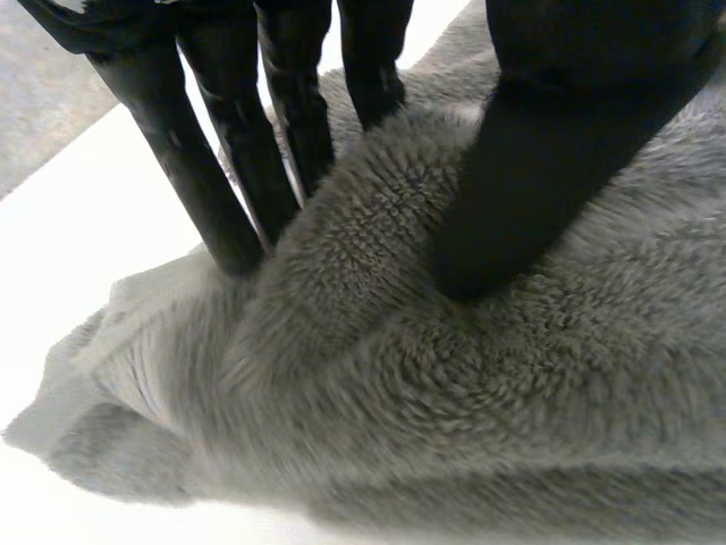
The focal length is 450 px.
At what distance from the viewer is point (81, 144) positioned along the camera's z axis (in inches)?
20.42

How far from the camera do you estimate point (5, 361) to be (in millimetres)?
298

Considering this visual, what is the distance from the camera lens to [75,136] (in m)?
0.553

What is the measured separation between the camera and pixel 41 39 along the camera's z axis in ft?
1.652

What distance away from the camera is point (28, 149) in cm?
52.7

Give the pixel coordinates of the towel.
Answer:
(477, 386)

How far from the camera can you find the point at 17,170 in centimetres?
52.7
